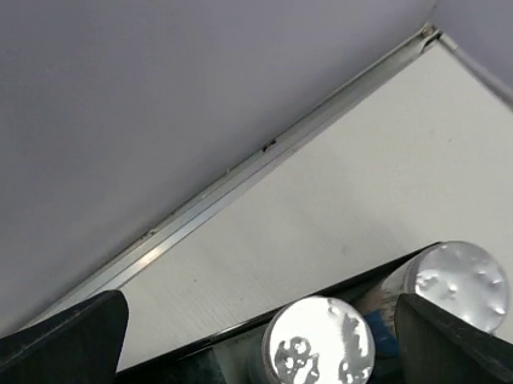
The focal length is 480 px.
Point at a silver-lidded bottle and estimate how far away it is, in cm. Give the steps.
Location: (314, 361)
Opposite edges: (262, 337), (373, 366)
Size in pixels = √((373 - 262)² + (366 - 337)²) = 115 px
Actual size ≈ 6.0 cm
Distance = focal length · actual size / size in pixels = 480 · 6.0 / 115 = 25.0 cm
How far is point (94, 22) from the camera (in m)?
0.217
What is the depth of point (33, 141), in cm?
25.2
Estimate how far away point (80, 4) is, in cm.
20.4
